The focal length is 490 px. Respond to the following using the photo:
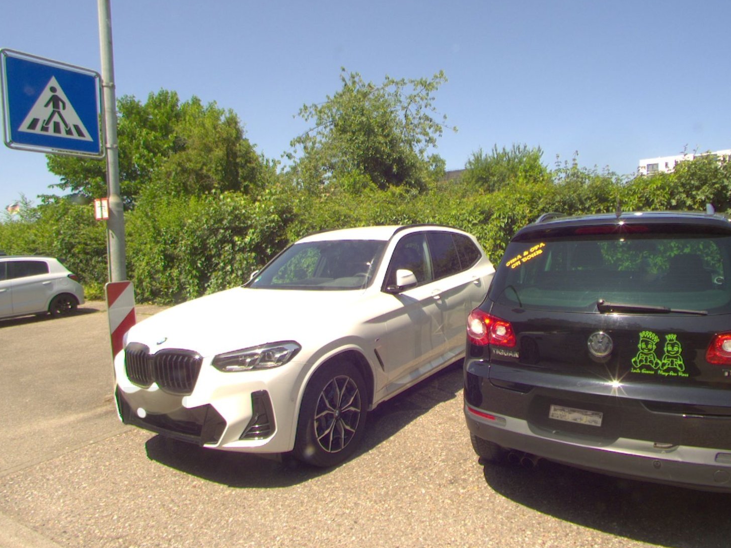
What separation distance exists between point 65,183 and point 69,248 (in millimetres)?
16053

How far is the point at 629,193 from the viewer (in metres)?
7.07

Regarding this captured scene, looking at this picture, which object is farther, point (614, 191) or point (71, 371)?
point (614, 191)

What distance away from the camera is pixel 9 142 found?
14.5ft

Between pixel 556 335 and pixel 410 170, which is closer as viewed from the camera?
pixel 556 335

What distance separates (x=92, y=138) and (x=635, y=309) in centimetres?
492

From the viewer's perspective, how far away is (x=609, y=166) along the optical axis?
8.31 meters

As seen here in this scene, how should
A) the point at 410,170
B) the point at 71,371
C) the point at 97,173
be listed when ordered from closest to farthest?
1. the point at 71,371
2. the point at 410,170
3. the point at 97,173

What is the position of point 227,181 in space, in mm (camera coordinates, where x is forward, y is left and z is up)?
(16724, 4581, 2986)

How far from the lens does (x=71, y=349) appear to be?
8.00 m

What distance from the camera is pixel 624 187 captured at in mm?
8071

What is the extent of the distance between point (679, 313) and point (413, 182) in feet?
46.4

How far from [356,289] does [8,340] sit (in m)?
8.21

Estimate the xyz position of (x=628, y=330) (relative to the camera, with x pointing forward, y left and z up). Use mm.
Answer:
(2281, -1238, -257)

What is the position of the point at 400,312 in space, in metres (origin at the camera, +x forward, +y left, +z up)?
(4.17, -0.31, -0.31)

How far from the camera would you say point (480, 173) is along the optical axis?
2778cm

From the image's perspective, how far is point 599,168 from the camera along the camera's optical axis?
295 inches

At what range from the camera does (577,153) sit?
761 centimetres

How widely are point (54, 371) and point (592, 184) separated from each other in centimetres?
811

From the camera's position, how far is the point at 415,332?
4325 mm

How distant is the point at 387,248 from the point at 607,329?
2.65 m

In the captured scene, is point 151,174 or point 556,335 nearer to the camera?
point 556,335

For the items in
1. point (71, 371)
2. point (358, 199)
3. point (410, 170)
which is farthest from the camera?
point (410, 170)
